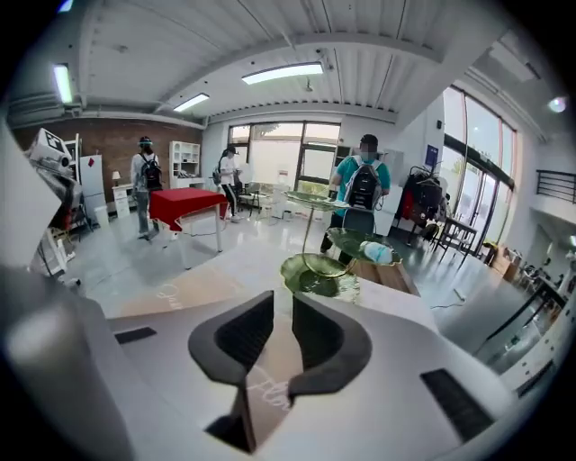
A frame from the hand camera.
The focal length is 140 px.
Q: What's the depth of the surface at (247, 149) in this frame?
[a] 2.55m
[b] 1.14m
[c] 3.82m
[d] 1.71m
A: c
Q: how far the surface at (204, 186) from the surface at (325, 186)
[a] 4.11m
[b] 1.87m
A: a
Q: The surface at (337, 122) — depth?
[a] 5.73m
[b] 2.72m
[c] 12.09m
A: b
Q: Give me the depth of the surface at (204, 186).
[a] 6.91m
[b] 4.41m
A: b
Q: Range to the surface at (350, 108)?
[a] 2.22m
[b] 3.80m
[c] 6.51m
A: a
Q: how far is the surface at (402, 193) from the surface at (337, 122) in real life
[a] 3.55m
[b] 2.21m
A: b
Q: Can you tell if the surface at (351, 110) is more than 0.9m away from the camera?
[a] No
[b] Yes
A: b
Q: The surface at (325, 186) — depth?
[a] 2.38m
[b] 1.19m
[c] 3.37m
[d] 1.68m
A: c
